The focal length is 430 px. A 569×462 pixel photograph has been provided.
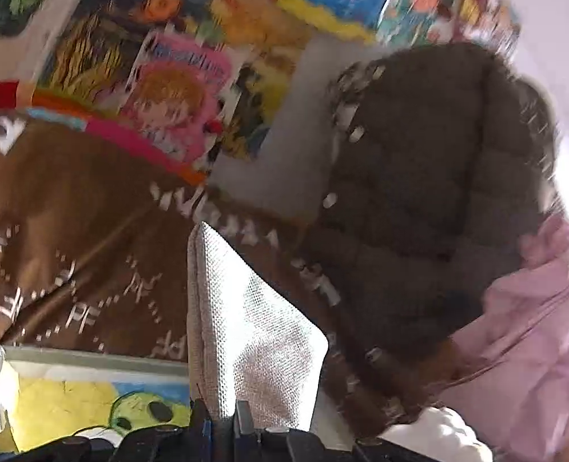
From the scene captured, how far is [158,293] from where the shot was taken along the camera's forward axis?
443 mm

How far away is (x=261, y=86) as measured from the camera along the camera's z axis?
3.237 ft

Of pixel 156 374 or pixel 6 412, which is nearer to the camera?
pixel 6 412

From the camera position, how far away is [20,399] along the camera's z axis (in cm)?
26.8

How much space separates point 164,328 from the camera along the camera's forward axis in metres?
0.423

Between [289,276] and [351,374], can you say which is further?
[289,276]

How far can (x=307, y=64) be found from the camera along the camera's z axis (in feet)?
3.377

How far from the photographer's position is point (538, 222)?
2.051 ft

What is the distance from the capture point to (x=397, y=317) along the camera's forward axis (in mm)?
713

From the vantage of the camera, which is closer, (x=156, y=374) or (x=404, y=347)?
(x=156, y=374)

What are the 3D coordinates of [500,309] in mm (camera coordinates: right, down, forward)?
(340, 106, 599)

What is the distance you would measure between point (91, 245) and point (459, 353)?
54.9 cm

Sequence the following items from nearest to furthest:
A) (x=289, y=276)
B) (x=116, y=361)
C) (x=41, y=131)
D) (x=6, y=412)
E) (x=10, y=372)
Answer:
1. (x=6, y=412)
2. (x=10, y=372)
3. (x=116, y=361)
4. (x=41, y=131)
5. (x=289, y=276)

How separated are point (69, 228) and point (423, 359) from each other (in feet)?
1.915

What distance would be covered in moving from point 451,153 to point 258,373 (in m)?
0.689

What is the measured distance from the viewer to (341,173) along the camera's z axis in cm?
82.9

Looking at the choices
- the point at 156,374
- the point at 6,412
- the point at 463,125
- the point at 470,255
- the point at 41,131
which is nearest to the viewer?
the point at 6,412

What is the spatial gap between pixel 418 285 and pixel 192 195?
0.404 metres

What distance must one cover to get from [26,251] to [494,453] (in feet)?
1.822

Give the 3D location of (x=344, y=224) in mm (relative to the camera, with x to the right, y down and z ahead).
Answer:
(114, -14, 809)

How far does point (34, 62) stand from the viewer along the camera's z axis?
724 mm

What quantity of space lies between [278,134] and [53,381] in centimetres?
84.7

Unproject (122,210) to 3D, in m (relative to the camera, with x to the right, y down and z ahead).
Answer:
(-0.182, -0.027, 0.462)
